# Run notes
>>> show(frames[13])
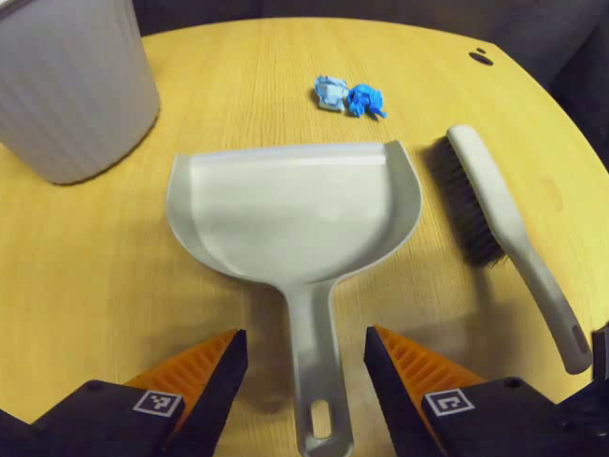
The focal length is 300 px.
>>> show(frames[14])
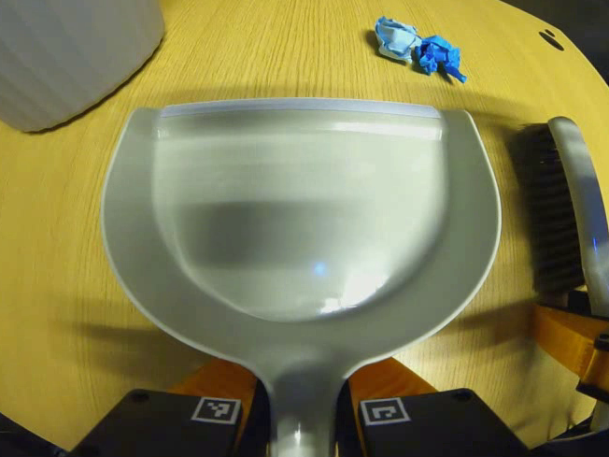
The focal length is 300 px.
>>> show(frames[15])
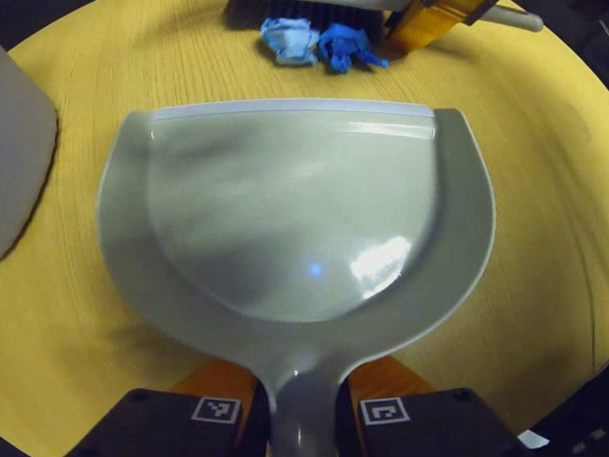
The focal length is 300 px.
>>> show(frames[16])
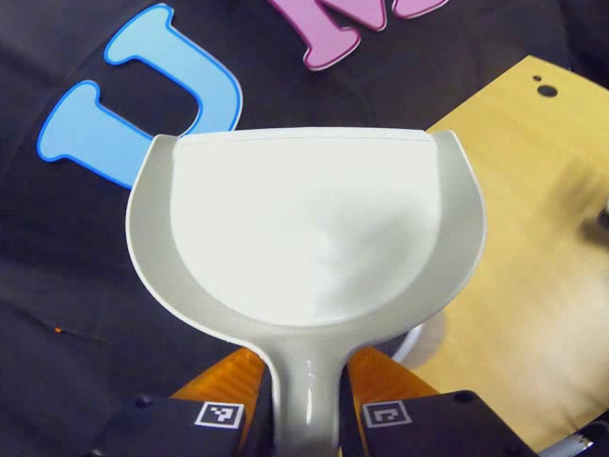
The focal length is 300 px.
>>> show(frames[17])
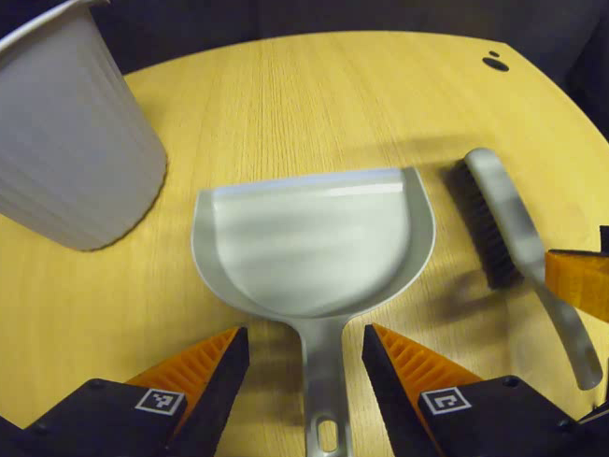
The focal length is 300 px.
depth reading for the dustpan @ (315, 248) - 218 mm.
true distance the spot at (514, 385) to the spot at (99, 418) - 126 mm.
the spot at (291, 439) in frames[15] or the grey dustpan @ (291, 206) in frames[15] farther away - The grey dustpan @ (291, 206) in frames[15].
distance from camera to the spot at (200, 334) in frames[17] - 196 mm.
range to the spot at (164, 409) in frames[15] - 64 mm.
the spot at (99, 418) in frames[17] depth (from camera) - 52 mm.
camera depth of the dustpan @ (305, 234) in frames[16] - 149 mm.
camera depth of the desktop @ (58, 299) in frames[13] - 182 mm.
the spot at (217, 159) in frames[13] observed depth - 230 mm.
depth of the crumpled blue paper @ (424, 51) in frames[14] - 197 mm.
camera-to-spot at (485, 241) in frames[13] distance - 209 mm.
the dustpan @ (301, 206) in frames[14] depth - 154 mm.
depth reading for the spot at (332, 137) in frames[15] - 154 mm.
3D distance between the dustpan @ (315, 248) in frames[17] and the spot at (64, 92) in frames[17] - 202 mm.
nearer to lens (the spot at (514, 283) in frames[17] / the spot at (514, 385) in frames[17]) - The spot at (514, 385) in frames[17].
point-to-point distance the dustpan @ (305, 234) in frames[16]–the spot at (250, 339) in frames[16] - 64 mm.
